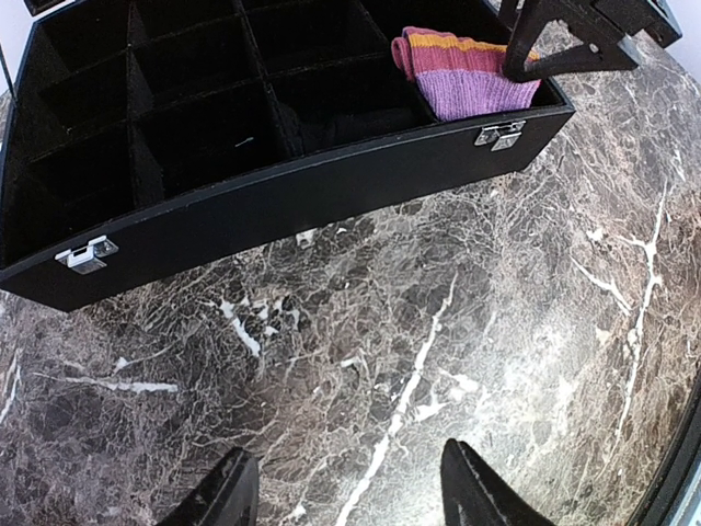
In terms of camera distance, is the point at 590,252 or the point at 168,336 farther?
the point at 590,252

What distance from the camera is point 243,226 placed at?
19.6 cm

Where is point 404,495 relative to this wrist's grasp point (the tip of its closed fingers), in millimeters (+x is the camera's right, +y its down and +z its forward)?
(35, 83, 99)

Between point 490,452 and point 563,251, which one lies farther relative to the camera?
point 563,251

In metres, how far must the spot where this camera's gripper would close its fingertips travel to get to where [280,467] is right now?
0.125

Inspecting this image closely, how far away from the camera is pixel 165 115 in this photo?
0.197m

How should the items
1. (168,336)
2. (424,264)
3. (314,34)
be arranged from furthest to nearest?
(314,34)
(424,264)
(168,336)

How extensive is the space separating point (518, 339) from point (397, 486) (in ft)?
0.390

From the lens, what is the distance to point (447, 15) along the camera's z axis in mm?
251

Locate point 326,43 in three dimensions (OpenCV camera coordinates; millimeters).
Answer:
(-12, -177, 266)

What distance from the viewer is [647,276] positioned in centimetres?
24.3

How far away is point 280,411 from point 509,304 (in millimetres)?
158

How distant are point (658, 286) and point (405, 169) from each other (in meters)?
0.249

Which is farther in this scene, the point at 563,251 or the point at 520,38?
the point at 563,251

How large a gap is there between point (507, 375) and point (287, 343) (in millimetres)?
138

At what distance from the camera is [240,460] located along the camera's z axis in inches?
3.07

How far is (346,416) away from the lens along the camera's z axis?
203mm

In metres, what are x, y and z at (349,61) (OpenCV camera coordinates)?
(0.005, -0.125, 0.210)

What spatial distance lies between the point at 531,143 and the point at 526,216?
0.056m

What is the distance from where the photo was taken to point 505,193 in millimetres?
253

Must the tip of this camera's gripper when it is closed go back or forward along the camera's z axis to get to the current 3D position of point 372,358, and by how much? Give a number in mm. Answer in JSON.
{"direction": "forward", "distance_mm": 123}

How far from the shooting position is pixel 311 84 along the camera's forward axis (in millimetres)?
215

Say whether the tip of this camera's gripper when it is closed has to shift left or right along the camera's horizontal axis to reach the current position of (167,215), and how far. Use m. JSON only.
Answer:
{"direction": "left", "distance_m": 0.080}

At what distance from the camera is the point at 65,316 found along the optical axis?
20.7cm

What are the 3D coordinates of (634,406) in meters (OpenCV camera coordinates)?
(0.222, 0.107, 0.211)

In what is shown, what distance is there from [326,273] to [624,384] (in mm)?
235

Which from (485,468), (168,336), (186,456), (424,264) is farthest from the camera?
(424,264)
